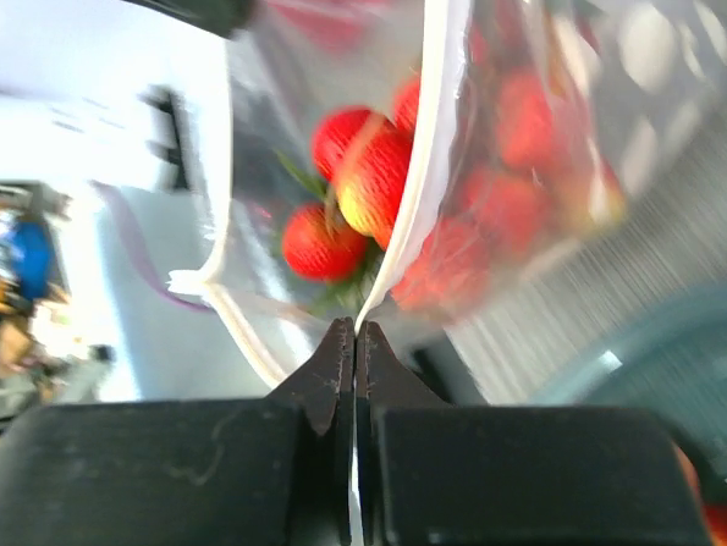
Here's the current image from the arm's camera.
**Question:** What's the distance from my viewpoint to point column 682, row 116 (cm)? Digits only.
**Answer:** 29.6

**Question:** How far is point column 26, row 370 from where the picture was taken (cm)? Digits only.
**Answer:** 350.3

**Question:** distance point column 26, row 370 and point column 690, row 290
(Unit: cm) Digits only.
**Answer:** 424.4

